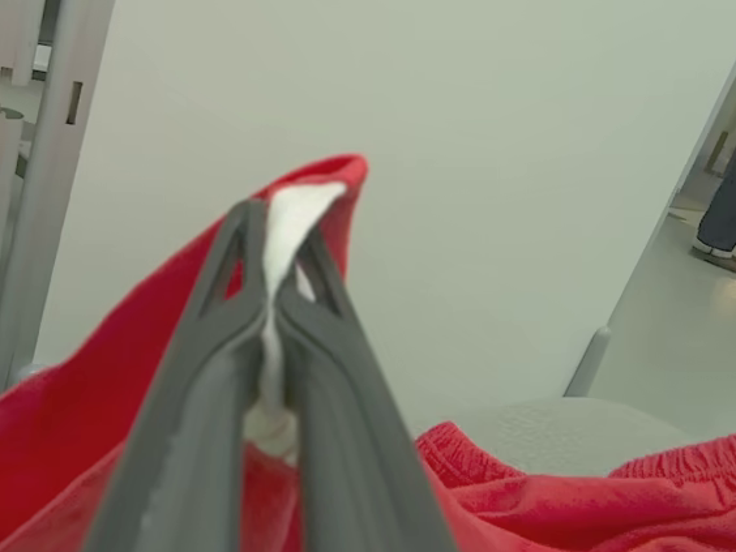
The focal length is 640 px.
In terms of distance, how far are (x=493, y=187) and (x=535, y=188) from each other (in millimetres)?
82

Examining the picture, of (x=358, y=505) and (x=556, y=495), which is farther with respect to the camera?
(x=556, y=495)

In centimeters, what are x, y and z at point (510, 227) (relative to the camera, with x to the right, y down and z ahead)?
(18.5, -6.6, 88.5)

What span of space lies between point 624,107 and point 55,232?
76.4cm

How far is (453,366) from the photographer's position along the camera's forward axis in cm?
95.7

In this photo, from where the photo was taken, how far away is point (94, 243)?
0.519 meters

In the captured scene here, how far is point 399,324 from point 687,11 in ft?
1.908

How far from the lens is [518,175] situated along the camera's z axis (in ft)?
2.765

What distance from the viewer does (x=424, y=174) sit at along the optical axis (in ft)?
2.405

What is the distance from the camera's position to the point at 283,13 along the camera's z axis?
526mm

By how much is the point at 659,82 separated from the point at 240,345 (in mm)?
1006

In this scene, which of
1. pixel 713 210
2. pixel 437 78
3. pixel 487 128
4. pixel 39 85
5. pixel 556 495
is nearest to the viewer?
pixel 556 495

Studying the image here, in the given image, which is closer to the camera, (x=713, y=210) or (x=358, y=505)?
(x=358, y=505)

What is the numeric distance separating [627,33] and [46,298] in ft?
2.493

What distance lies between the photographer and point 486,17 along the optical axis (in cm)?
67.7

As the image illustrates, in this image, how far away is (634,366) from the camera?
202.3 cm

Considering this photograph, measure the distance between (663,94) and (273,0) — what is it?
26.36 inches

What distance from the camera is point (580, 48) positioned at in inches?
31.39

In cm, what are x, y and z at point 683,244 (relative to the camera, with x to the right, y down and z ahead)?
(166.7, -18.6, 375.4)

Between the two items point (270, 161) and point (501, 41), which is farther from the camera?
point (501, 41)

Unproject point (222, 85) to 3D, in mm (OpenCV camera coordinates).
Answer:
(-122, -163, 522)

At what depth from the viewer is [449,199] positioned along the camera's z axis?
0.779 m

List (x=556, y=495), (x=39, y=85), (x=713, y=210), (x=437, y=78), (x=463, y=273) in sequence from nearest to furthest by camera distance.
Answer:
(x=556, y=495) → (x=39, y=85) → (x=437, y=78) → (x=463, y=273) → (x=713, y=210)
